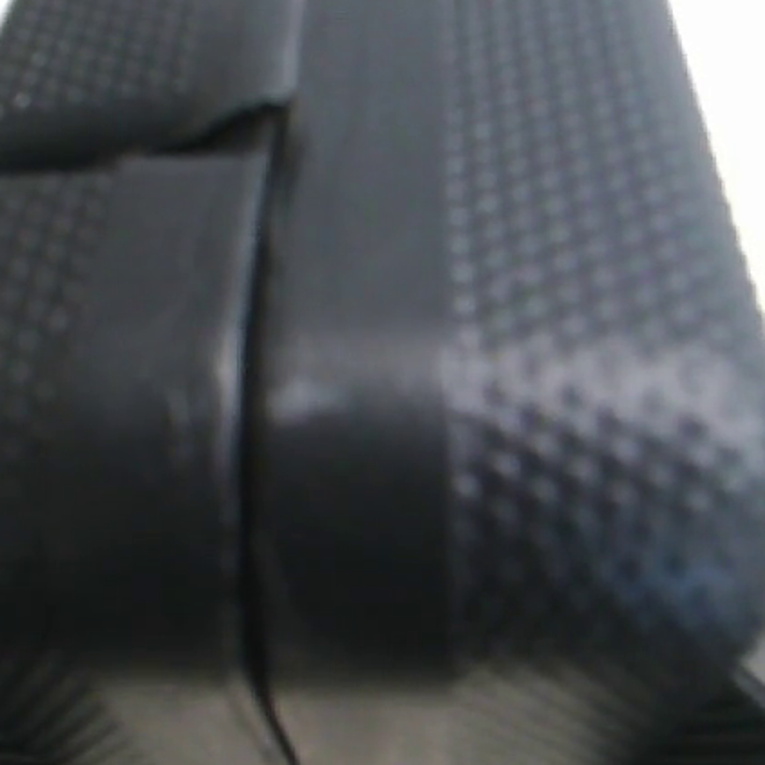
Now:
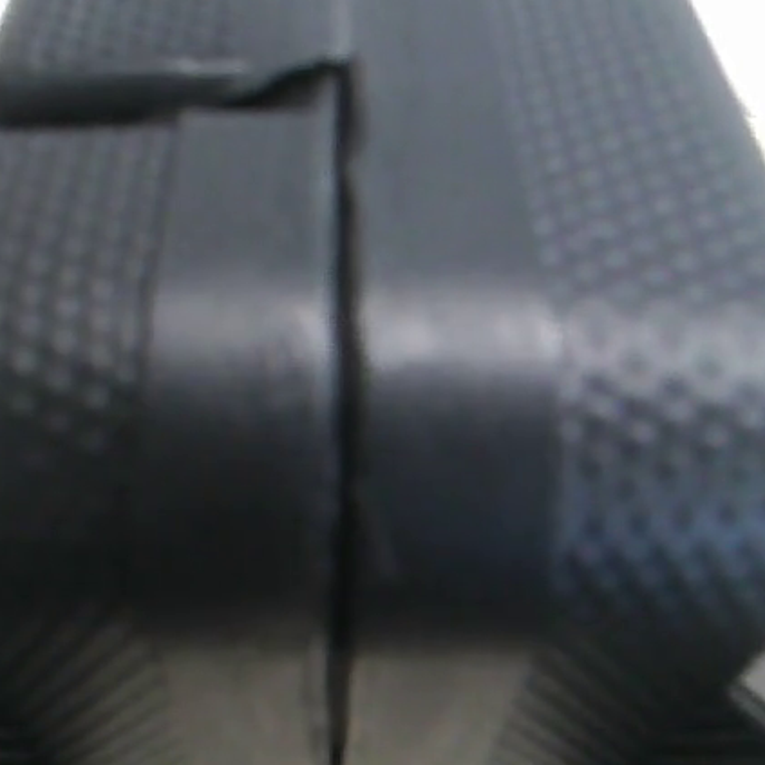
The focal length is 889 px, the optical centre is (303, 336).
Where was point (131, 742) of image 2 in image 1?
on the gripper
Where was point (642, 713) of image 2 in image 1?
on the gripper
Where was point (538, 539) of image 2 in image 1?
moved
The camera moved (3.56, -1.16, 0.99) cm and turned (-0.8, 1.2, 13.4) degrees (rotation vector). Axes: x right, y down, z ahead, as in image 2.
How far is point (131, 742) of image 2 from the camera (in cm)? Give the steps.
In image 1: it moves with the camera, so can't triangulate
Depth by eye ≈ 5.7 cm
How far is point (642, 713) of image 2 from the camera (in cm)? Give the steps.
In image 1: it moves with the camera, so can't triangulate
Depth by eye ≈ 5.6 cm
